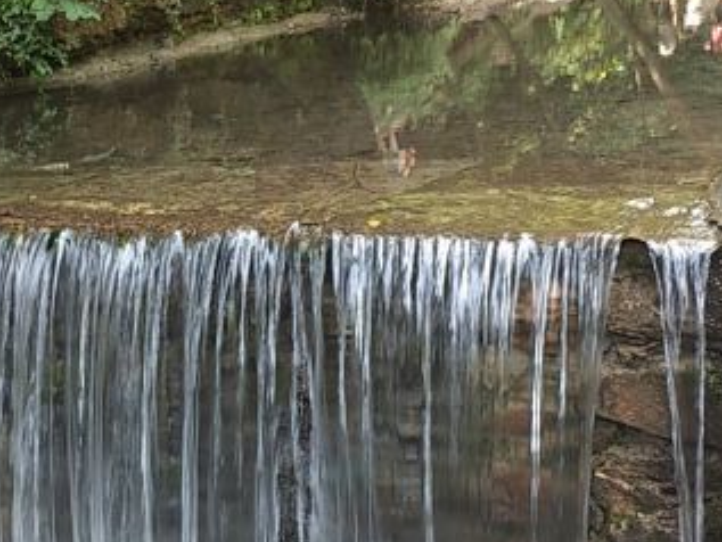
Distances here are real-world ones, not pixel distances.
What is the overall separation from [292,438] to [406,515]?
0.61 m

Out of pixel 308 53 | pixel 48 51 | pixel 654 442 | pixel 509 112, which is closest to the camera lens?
pixel 654 442

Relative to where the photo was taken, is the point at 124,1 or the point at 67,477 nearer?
the point at 67,477

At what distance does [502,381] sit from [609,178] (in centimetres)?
177

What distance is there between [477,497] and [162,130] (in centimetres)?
464

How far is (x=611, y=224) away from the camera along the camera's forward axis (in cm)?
507

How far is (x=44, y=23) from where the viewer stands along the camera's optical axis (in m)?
10.8

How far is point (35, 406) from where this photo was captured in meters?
5.44

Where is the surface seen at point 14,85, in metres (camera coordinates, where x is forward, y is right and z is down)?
(10.79, -3.39, -1.83)

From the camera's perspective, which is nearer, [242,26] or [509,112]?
[509,112]

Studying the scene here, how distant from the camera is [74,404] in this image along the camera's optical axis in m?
5.37

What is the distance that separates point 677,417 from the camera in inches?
183

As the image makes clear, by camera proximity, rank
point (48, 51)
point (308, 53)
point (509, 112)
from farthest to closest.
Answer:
point (308, 53)
point (48, 51)
point (509, 112)

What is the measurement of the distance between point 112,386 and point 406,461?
144 cm

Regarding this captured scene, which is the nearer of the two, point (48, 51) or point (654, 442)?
point (654, 442)

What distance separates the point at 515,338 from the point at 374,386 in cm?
65

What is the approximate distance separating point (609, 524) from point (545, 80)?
20.1 ft

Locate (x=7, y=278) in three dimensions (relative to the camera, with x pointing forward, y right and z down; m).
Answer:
(5.41, -1.73, 0.04)

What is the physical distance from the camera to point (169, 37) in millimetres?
13256

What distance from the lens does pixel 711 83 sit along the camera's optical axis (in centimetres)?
931

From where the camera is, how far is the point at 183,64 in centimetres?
1258

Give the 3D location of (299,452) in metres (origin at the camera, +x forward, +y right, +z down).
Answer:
(5.12, -0.28, 0.82)

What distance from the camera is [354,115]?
896cm
